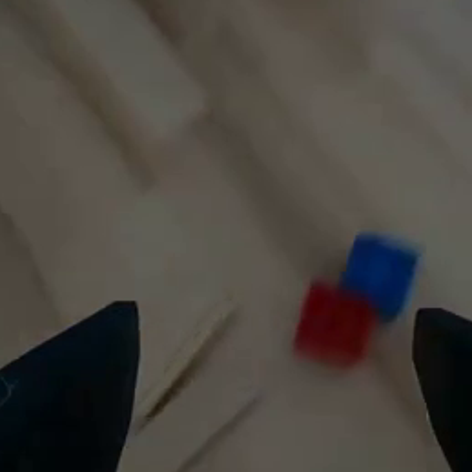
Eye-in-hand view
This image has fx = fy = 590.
Q1. Does the blue brick have a width larger than 16 millimetres? Answer yes or no.
A1. yes

Q2. Any idea how far the red block near (338, 318) is from the blue brick near (378, 277), in mm? Don't use digits.
A2. twenty-eight millimetres

